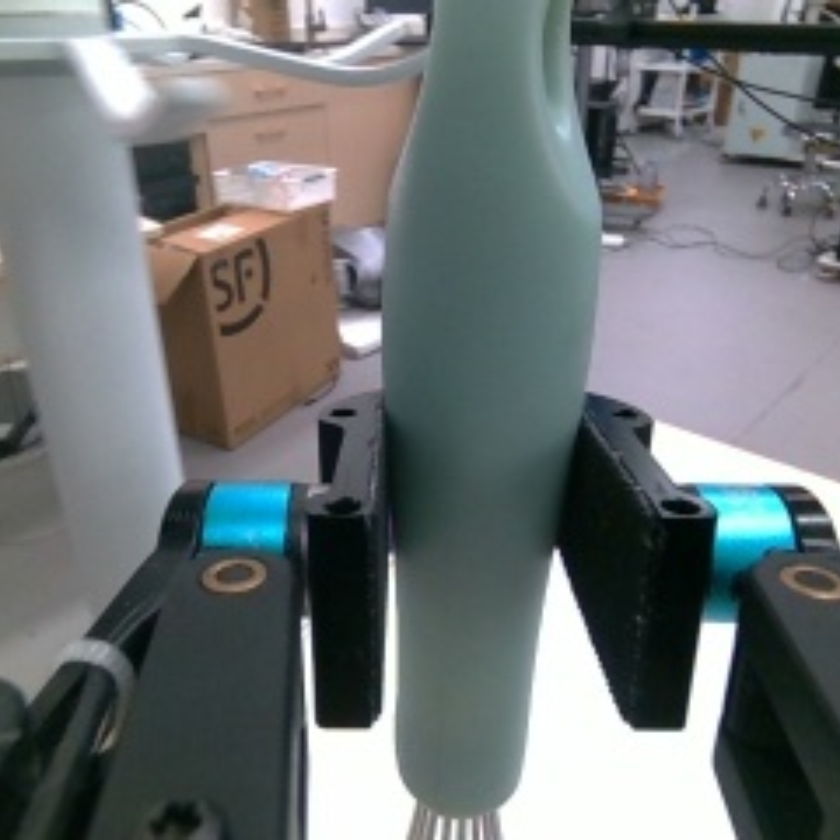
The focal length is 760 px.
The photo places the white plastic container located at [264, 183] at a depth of 79 inches.
